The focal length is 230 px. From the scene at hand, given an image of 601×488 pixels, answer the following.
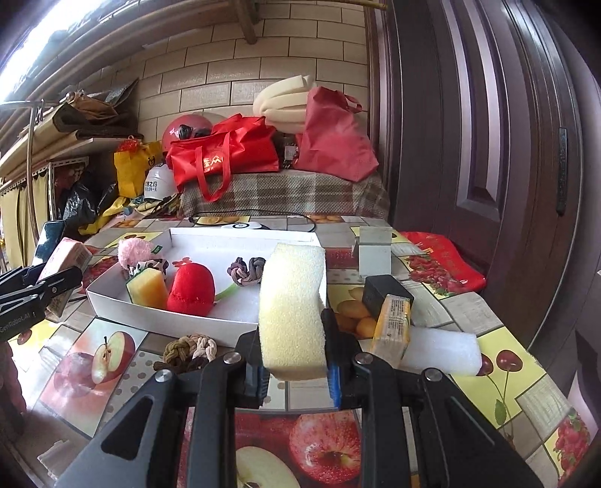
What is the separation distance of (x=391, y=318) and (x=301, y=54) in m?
1.207

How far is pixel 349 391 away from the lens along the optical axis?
6.5 cm

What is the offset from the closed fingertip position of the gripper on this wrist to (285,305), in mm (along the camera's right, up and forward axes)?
(-6, 17, -42)

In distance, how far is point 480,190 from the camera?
0.497m

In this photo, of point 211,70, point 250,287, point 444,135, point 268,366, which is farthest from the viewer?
point 211,70

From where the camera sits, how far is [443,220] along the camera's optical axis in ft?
2.292

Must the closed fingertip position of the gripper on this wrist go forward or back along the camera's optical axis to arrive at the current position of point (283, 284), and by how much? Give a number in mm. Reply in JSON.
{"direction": "back", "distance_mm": 37}

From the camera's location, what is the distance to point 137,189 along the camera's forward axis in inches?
31.93

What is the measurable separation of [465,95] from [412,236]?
54.2cm

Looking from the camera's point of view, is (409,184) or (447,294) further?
(409,184)

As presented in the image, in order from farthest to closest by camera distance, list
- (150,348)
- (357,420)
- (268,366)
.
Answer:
1. (150,348)
2. (357,420)
3. (268,366)

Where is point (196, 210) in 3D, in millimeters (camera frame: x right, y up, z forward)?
(-367, 159, 776)

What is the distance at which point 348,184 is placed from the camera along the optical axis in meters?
0.700

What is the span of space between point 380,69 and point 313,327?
1.018m

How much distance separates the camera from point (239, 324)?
0.194 m

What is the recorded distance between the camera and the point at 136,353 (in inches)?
7.21

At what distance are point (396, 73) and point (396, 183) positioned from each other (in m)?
0.436

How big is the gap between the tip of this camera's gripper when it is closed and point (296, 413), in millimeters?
90

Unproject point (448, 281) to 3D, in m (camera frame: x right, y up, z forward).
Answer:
(0.244, -0.044, 0.318)

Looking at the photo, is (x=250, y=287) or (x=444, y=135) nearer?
(x=250, y=287)

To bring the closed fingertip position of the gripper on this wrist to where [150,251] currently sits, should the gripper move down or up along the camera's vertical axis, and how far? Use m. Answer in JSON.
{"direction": "up", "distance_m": 0.041}

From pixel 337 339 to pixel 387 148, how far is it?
85.3 centimetres

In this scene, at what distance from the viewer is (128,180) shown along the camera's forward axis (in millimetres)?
764

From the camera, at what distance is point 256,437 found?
128mm

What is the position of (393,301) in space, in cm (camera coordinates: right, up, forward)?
(9.4, -4.6, 21.1)

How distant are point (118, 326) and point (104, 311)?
2.8cm

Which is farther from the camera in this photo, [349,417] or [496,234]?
[496,234]
